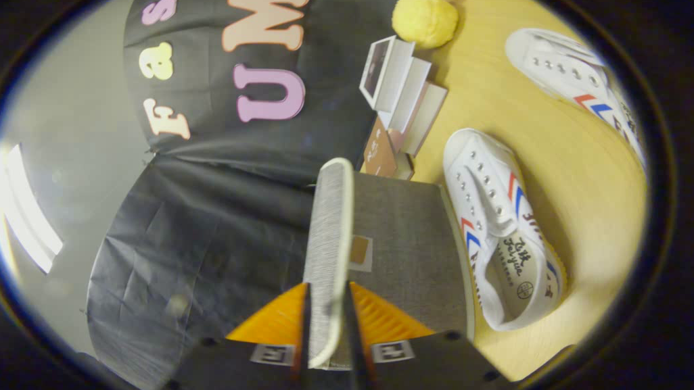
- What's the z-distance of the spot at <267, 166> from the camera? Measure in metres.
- The camera is 1.103 m from the spot at <267, 166>.
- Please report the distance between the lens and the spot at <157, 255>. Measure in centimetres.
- The camera is 66.9 cm from the spot at <157, 255>.
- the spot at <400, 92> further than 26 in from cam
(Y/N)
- N
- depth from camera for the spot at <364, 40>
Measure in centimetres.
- Close to 59.3 cm.
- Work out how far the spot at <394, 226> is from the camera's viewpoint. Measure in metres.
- The depth is 0.229 m.
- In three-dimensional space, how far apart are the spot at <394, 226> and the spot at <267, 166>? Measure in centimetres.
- Roughly 101.1 cm in a straight line.
